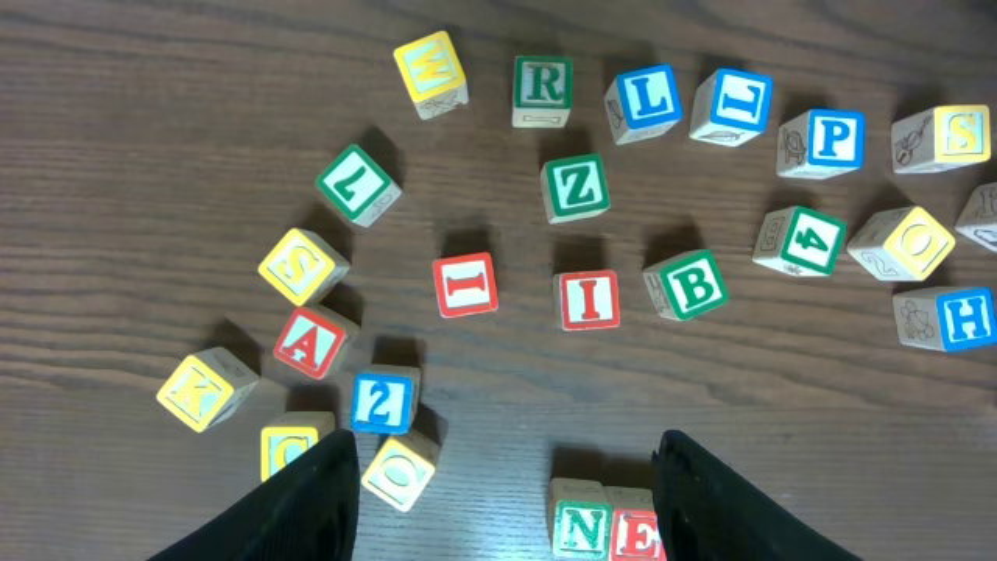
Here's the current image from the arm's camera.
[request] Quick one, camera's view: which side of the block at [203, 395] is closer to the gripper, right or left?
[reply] right
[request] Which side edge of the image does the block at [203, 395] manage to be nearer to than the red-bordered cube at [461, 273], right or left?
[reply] left
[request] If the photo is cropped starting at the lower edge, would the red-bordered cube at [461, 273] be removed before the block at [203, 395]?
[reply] no
